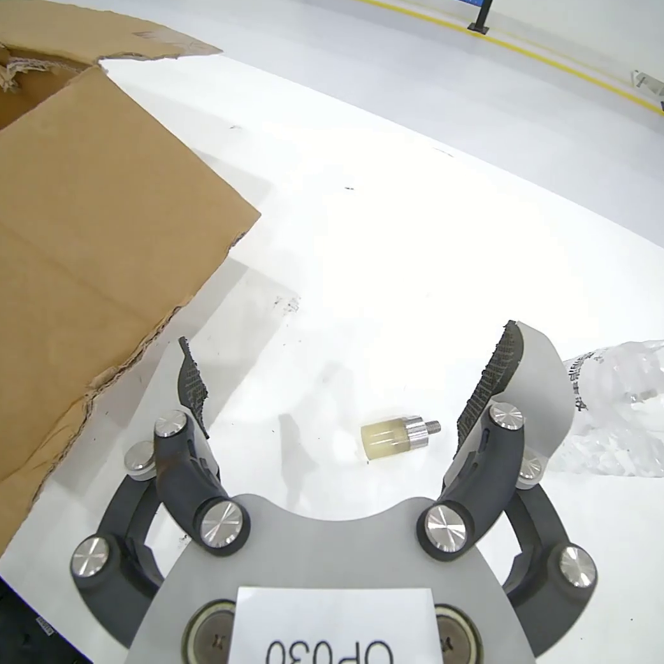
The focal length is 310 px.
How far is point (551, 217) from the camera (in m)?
0.360
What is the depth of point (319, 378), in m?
0.265
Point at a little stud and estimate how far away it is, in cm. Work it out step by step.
Pixel: (399, 434)
Edge pixels: (362, 444), (440, 425)
Size in the image = √((440 - 362)² + (444 - 425)²) = 80 px
True size ≈ 6.8 cm
Distance from the camera = focal length × true size / size in the image = 310 × 6.8 / 80 = 26.4 cm
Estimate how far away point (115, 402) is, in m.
0.245
